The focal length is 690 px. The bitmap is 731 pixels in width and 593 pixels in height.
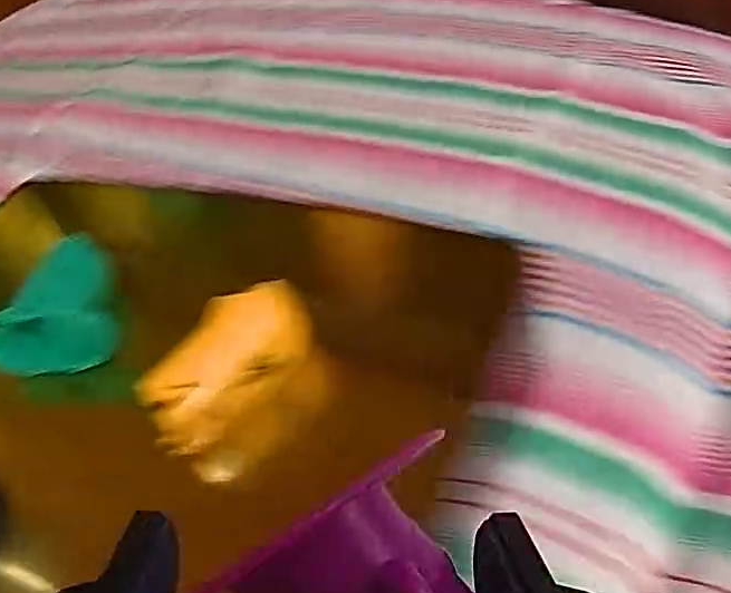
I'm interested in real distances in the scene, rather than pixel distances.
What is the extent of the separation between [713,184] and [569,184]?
6.8 centimetres

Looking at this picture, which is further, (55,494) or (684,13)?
(684,13)

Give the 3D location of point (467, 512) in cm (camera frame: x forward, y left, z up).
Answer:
(20.5, -3.2, -6.7)

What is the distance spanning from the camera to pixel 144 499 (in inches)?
9.26

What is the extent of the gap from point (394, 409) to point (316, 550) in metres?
0.142

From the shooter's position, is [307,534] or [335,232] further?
[335,232]

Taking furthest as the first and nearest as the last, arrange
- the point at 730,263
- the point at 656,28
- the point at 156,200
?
the point at 656,28 > the point at 156,200 > the point at 730,263

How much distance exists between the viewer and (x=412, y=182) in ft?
1.041

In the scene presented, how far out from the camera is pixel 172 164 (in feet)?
1.249

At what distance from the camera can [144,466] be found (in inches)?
9.64

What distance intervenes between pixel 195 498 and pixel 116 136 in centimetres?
28.0

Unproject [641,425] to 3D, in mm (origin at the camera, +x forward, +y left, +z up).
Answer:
(214, -93, -42)

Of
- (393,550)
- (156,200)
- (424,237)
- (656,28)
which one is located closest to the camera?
(393,550)

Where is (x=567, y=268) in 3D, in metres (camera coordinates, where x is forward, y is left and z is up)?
(0.262, -0.079, 0.012)

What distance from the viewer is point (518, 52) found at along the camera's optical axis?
374mm

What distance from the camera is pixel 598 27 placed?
14.96 inches

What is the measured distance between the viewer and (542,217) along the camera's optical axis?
0.282 m

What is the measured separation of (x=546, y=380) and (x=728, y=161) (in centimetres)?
15.3

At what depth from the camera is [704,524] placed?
18.9 centimetres

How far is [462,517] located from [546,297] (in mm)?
93

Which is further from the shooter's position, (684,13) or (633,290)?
(684,13)

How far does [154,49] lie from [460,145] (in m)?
0.304

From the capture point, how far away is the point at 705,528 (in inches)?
7.40
